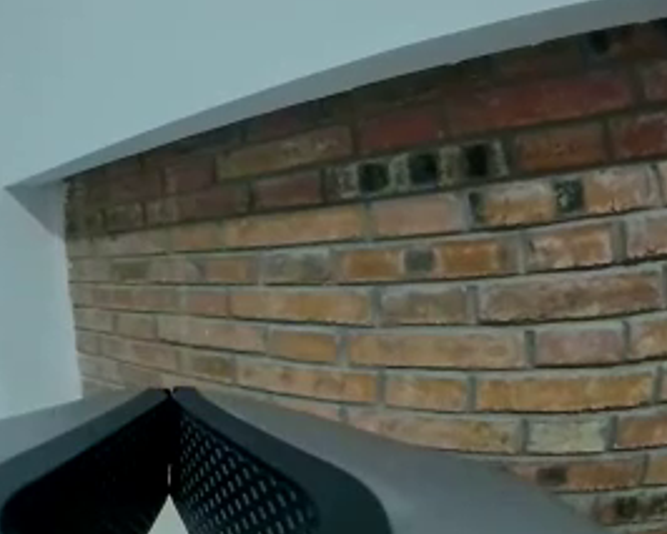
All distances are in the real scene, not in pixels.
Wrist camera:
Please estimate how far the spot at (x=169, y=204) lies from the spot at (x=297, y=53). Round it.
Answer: About 0.40 m
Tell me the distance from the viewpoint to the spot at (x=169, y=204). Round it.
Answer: About 0.64 m
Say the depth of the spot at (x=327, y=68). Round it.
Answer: About 0.38 m
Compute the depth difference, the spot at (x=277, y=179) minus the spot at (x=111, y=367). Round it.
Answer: About -0.17 m
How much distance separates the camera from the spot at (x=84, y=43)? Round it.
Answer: About 0.47 m
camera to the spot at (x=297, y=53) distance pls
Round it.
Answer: About 0.38 m
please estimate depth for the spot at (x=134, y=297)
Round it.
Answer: About 0.70 m
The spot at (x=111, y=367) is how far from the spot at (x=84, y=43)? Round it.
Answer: About 0.69 m
